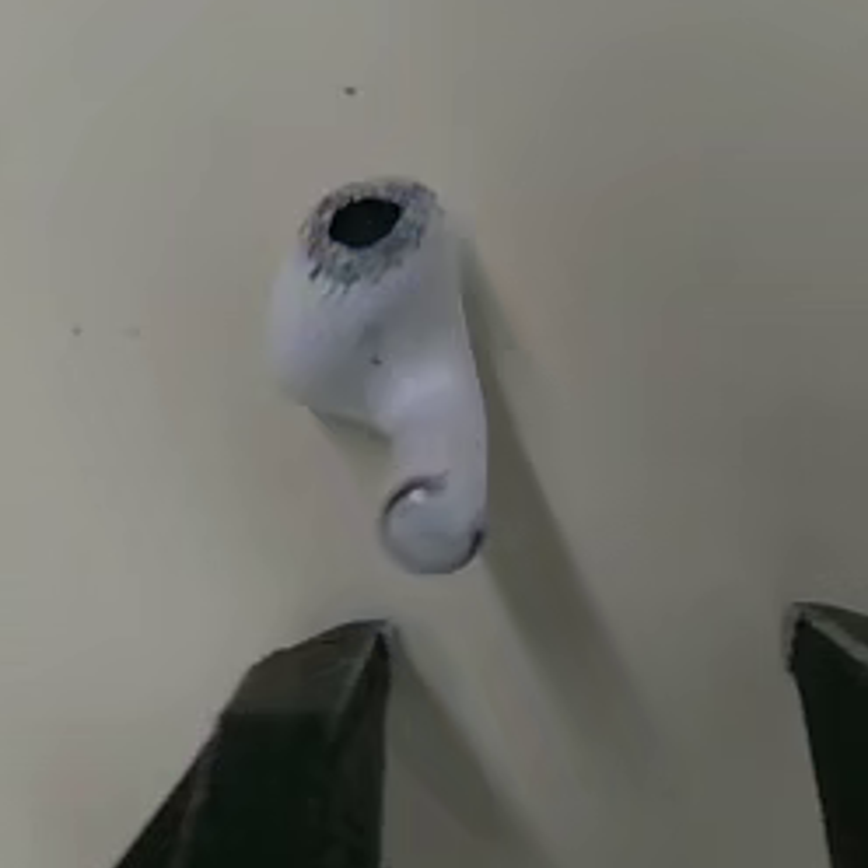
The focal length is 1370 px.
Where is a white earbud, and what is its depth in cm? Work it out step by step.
Location: (372, 323)
Edge pixels: (349, 187), (403, 565)
Span in pixels = sqrt((403 - 349)**2 + (565 - 187)**2) = 382 px
Real span ~ 2.6 cm
Distance = focal length * real span / span in pixels = 1370 * 2.6 / 382 = 9.3 cm
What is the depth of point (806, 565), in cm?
10.2
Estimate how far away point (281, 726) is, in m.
0.076
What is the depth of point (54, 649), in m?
0.102
